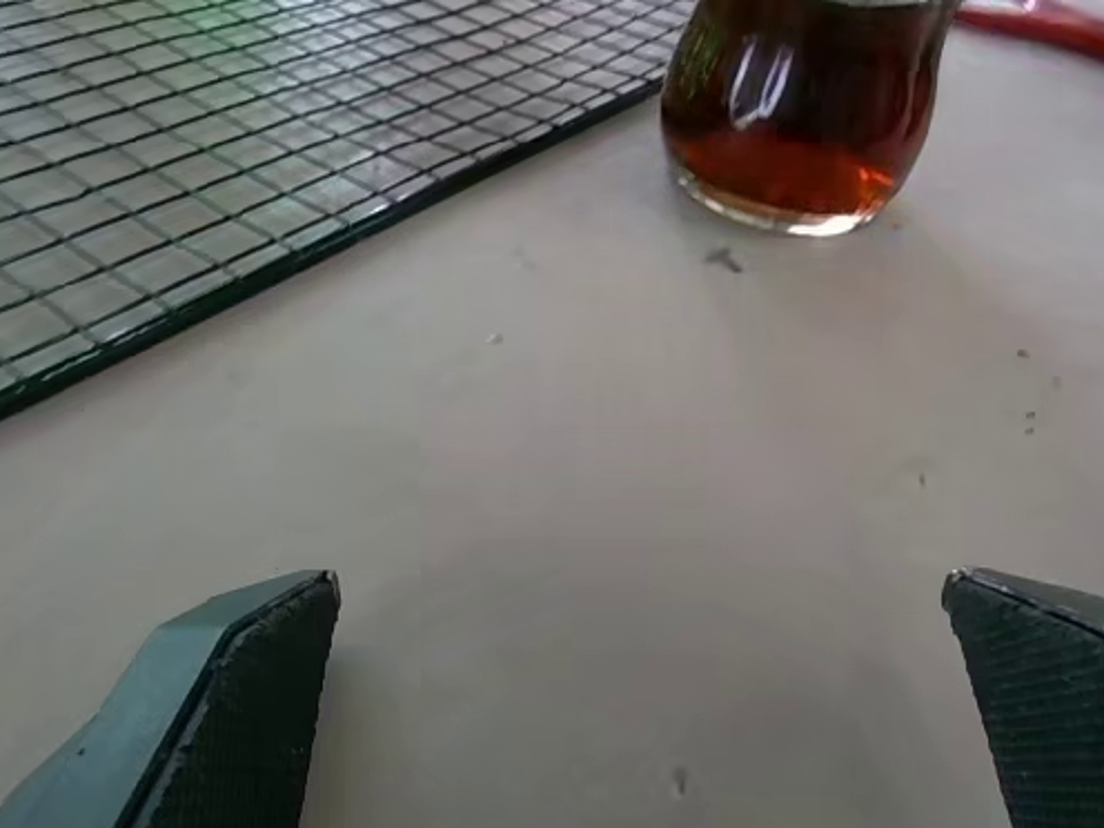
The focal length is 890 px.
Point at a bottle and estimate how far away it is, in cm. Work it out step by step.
Position in the image: (809, 134)
Edge pixels: (662, 119), (931, 119)
Size in pixels = 931 - 662 = 269 px
Real size ≈ 5.6 cm
Depth = focal length · real size / size in pixels = 890 · 5.6 / 269 = 18.5 cm
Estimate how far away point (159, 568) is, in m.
0.108
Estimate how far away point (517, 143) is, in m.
0.193
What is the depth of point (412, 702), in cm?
10.2
